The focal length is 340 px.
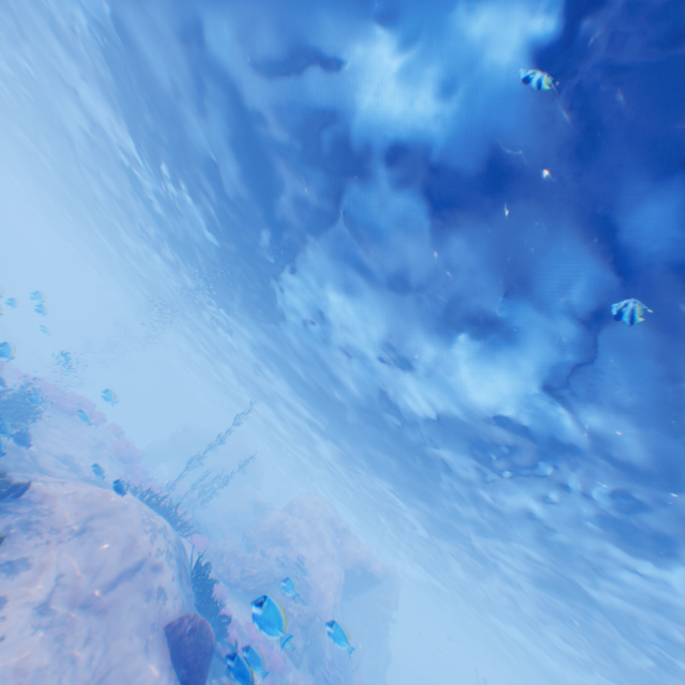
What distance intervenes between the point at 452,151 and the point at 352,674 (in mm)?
27976

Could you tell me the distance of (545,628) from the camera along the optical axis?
24.0 metres

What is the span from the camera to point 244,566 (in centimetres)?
1847

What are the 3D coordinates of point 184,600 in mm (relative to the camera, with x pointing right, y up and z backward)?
(-4310, -7058, -9352)

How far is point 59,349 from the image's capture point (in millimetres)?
79688

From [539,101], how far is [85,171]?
29.9 meters

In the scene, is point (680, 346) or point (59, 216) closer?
point (680, 346)

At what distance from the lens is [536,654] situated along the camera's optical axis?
30.0 m

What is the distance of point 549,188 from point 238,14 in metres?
8.71

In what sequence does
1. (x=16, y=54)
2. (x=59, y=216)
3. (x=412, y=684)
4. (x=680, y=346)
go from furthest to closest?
1. (x=412, y=684)
2. (x=59, y=216)
3. (x=16, y=54)
4. (x=680, y=346)

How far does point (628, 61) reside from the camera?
5012 millimetres

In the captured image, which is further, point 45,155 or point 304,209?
point 45,155

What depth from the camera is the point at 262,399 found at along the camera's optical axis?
35000 millimetres

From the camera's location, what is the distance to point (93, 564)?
314 inches

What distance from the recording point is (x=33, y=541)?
7.57m

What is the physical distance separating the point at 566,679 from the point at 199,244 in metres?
44.4

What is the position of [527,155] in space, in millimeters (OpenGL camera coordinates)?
(3546, 3587, -6578)

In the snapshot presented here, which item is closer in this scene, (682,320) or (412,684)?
(682,320)

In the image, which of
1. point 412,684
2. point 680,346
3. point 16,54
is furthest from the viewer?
point 412,684

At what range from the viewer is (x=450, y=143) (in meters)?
7.34

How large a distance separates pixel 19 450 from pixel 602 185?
19.0 metres

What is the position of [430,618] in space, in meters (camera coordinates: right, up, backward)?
(15.67, -48.91, -60.78)

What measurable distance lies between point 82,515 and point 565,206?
13.4 meters
